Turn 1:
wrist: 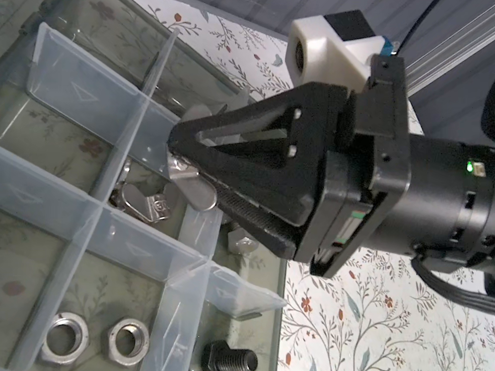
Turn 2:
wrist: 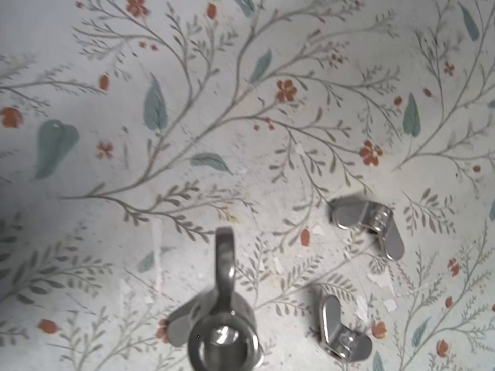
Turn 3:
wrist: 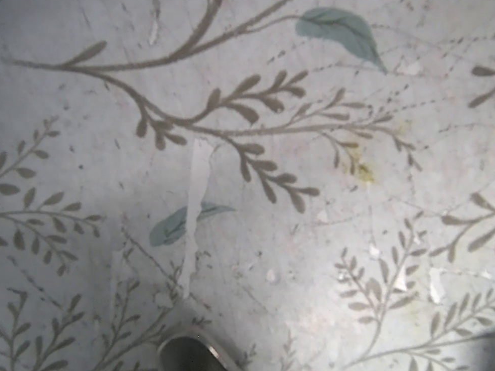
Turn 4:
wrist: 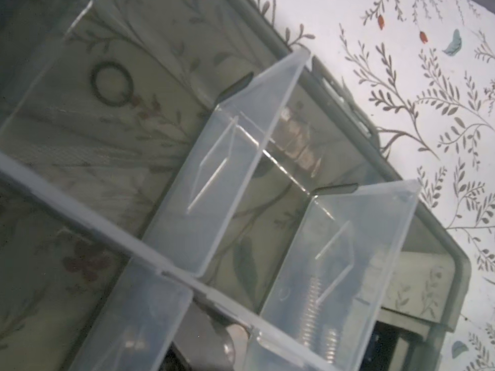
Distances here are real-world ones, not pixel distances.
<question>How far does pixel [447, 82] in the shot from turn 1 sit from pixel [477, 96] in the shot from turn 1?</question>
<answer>About 59 mm</answer>
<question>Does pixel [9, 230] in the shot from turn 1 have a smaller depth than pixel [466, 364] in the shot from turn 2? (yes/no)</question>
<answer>Yes</answer>
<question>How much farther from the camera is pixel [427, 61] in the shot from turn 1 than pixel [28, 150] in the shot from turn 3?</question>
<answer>628 mm</answer>
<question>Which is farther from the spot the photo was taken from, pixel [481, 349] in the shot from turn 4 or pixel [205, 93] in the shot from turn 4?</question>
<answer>Pixel [481, 349] in the shot from turn 4</answer>
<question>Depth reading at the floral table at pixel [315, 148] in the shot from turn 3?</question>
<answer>About 99 mm</answer>
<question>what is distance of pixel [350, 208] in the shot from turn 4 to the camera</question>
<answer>About 149 mm</answer>
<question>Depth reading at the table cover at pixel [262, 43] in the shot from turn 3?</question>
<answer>About 95 mm</answer>
